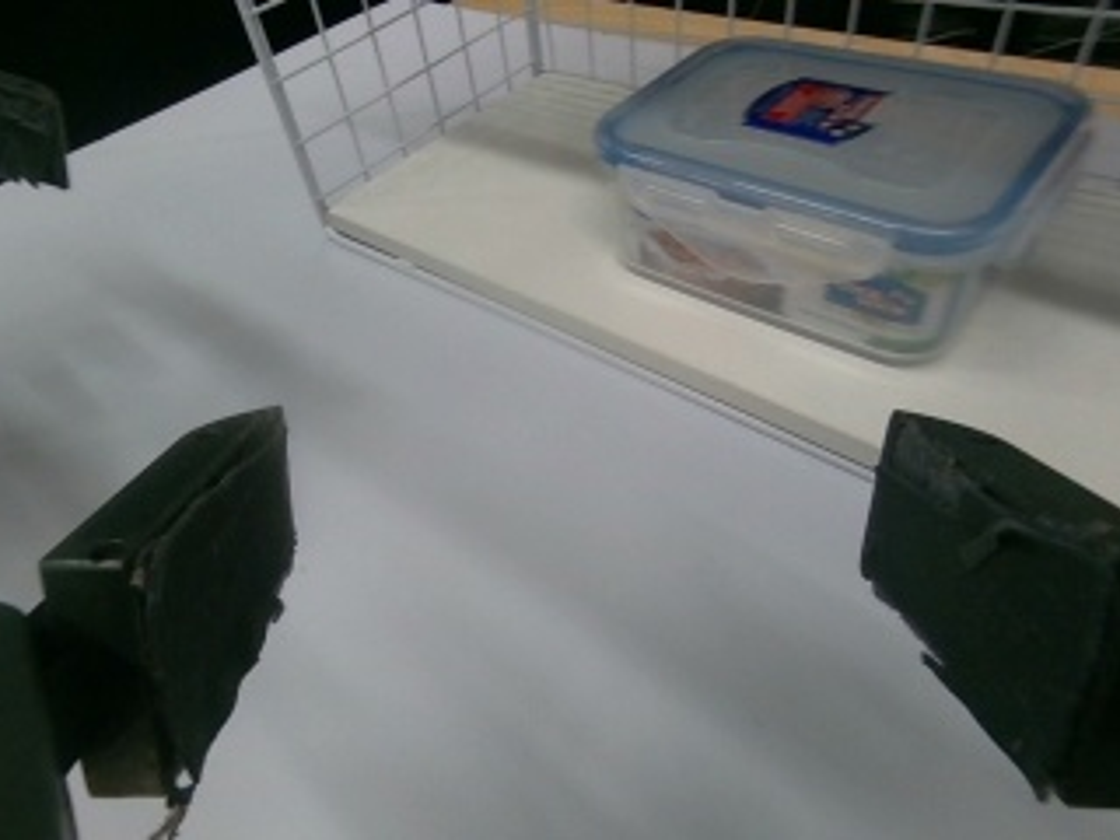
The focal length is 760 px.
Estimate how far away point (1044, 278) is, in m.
0.24
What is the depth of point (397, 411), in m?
0.26
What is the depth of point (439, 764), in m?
0.18
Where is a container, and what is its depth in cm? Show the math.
Location: (834, 180)
Edge pixels: (599, 156), (1029, 234)
Size in the image = √((1029 − 599)² + (234 − 156)²) = 437 px
Actual size ≈ 11.8 cm
Distance = focal length × actual size / size in the image = 760 × 11.8 / 437 = 20.5 cm
